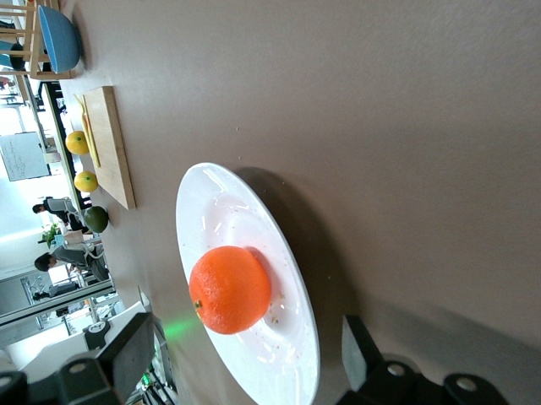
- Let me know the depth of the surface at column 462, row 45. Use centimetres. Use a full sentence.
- The camera is separated from the surface at column 462, row 45 by 12.9 cm.
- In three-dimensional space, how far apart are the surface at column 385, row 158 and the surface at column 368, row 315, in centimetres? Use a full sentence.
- The estimated distance from the surface at column 368, row 315 to the surface at column 385, row 158 is 10.1 cm.
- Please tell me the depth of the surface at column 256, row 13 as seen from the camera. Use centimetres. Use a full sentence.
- In this image, the depth of the surface at column 256, row 13 is roughly 22.4 cm.
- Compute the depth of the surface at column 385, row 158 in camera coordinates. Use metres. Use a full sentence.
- In this image, the depth of the surface at column 385, row 158 is roughly 0.169 m.
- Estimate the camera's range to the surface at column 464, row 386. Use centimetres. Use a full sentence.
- The surface at column 464, row 386 appears at a camera distance of 9.5 cm.
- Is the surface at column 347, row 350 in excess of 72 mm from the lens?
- yep
